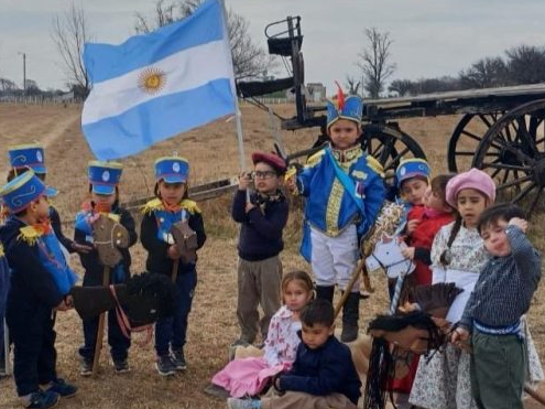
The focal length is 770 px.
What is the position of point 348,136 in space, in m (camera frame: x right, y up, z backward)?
(0.49, 0.44, -5.02)

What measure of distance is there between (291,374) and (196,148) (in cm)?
1886

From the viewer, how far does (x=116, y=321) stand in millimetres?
5034

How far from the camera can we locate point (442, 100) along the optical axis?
9.85 m

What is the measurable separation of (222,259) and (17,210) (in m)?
4.21

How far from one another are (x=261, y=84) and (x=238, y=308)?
15.1ft

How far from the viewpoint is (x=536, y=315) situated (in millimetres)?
6254

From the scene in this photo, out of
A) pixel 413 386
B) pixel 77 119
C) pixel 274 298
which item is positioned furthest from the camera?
pixel 77 119

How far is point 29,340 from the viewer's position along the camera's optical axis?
4430 millimetres

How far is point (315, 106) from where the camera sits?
10.3 metres

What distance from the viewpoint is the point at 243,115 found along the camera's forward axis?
138 feet

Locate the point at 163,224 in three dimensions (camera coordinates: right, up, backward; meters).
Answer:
(-0.70, -0.13, -4.94)

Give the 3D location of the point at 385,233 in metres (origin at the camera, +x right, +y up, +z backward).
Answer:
(0.67, -0.17, -4.61)

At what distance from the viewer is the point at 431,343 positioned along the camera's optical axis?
380 centimetres

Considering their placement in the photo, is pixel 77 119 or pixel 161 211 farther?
pixel 77 119

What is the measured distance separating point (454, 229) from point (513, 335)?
0.62 m

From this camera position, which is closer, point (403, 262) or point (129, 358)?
point (403, 262)

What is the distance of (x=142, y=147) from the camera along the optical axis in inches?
225

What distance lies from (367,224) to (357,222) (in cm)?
7

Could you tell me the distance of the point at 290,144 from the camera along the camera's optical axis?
24.2m

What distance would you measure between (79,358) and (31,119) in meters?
38.6

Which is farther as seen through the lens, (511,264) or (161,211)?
(161,211)

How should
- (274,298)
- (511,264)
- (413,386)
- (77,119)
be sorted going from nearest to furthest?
(511,264), (413,386), (274,298), (77,119)
